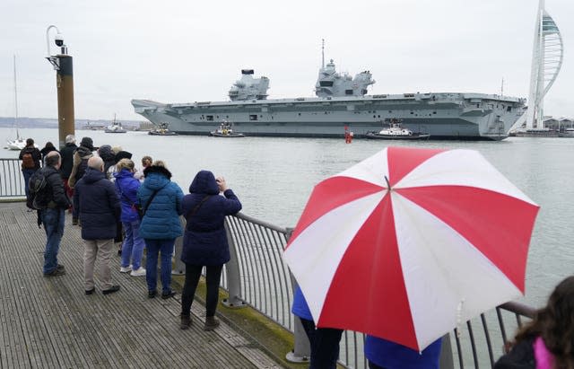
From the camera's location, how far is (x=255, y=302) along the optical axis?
5.39 meters

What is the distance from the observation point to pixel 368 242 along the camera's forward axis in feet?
6.23

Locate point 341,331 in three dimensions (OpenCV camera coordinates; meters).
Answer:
(0.31, 0.85, 2.79)

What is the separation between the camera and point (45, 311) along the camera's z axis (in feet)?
16.6

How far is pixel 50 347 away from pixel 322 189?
324 cm

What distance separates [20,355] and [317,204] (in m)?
3.28

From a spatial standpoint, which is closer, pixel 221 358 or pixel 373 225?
pixel 373 225

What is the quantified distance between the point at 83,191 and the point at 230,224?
5.56 ft

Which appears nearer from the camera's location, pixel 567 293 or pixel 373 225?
pixel 567 293

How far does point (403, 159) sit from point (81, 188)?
437 cm

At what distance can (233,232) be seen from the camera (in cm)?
540

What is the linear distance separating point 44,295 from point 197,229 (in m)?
2.44

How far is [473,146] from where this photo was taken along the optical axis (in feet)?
183

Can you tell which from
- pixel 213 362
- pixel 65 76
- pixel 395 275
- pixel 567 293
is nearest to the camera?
pixel 567 293

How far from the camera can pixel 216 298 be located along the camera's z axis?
4.62 m

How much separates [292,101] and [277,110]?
13.8 feet

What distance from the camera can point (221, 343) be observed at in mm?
4367

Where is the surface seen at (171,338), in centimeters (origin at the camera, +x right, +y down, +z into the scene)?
(-106, 141, 446)

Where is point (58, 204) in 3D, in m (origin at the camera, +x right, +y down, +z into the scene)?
(-2.80, 0.24, 5.95)

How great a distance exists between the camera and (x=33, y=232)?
28.3 feet

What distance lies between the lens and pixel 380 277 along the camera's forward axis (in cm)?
187

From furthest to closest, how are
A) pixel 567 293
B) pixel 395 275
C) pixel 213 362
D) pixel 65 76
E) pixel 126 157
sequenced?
pixel 65 76, pixel 126 157, pixel 213 362, pixel 395 275, pixel 567 293
